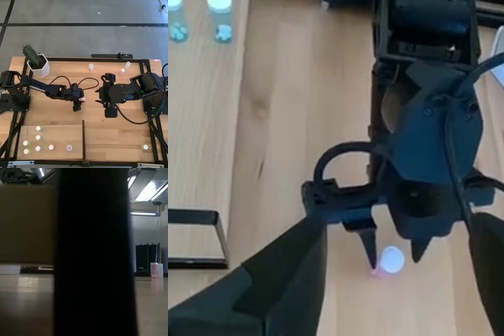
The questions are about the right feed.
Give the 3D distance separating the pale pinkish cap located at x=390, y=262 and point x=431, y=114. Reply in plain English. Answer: About 211 mm apart.
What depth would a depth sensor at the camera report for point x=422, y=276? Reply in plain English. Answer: That's 492 mm.
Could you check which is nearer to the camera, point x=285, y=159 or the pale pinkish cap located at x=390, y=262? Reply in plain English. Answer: the pale pinkish cap located at x=390, y=262
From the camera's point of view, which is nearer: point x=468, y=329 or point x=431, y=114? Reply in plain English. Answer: Point x=431, y=114, it seems.
